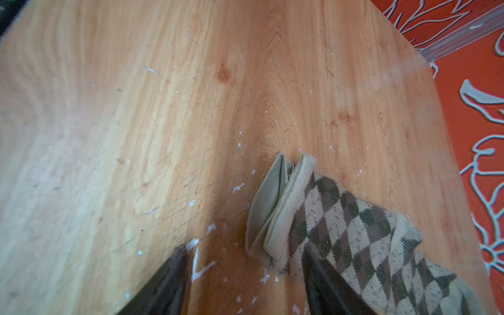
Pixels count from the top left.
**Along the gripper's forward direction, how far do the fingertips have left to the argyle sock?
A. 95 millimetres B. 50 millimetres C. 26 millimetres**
B. 50 millimetres

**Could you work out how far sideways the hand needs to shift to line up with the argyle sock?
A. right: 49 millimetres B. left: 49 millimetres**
A. right: 49 millimetres

